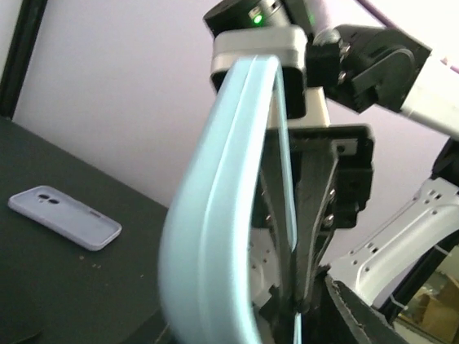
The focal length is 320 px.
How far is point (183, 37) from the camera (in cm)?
67.0
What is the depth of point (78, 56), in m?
0.702
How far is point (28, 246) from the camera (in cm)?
41.8
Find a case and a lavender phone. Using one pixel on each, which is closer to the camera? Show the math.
Case: pixel (213, 235), depth ~ 5.5 cm
Lavender phone: pixel (66, 220), depth ~ 49.4 cm
Depths: 5.5 < 49.4
Closer: case
